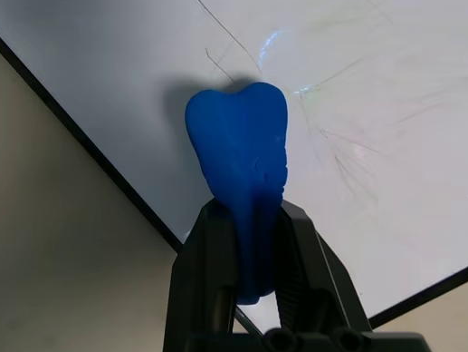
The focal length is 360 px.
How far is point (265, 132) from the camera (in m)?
0.12
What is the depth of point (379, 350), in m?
0.07
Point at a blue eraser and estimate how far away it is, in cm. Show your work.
Pixel: (236, 131)
Edge pixels: (233, 93), (263, 295)
Size in pixels = √((263 − 233)² + (295 − 93)²) = 204 px
True size ≈ 6.8 cm
Distance from the camera = focal length × true size / size in pixels = 360 × 6.8 / 204 = 12.0 cm
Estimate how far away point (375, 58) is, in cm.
13.3
